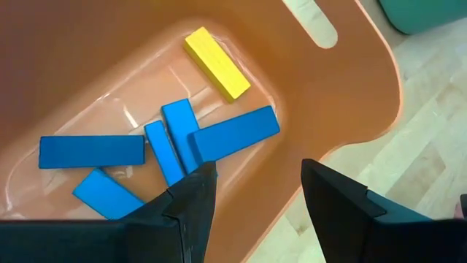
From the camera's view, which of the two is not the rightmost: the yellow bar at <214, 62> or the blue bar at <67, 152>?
The blue bar.
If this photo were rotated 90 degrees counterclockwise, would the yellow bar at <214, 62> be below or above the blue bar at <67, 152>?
Above.
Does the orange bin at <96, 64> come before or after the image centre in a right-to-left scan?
After.
